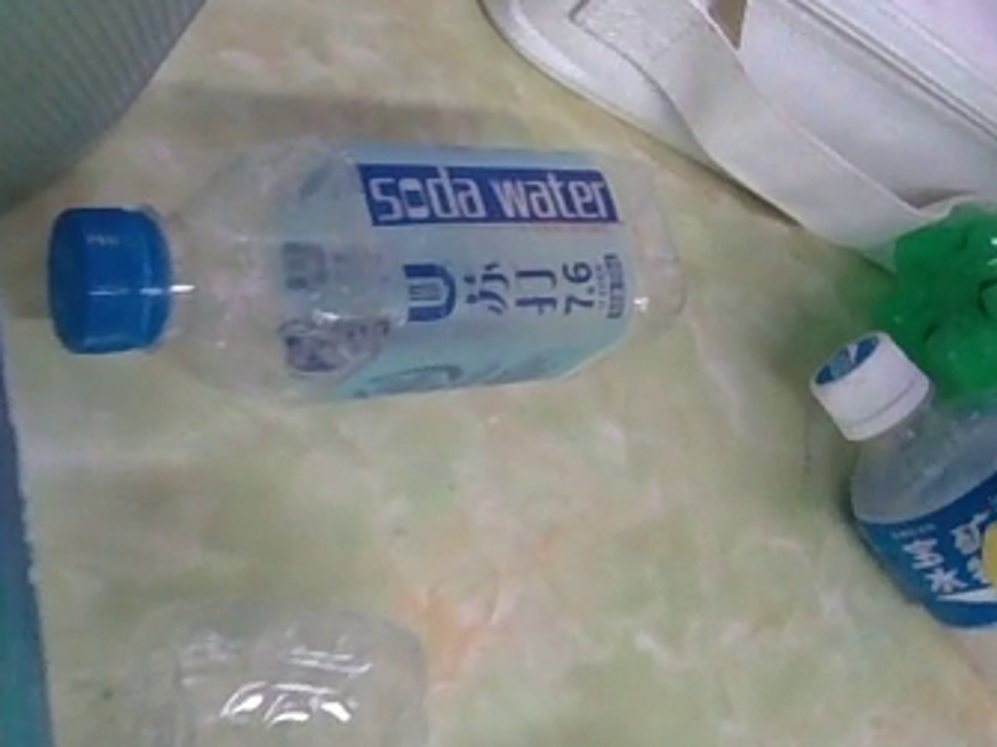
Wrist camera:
If I drag the green bottle at (992, 319) straight toward the small bottle at (337, 269), which way does it move in the image, left or right? left
Suppose the green bottle at (992, 319) gets nudged to the right in the picture; would it end up more centred? no
If an object at the centre and the small bottle at (337, 269) were listed from right to left, would the small bottle at (337, 269) be listed after or before the centre object? after
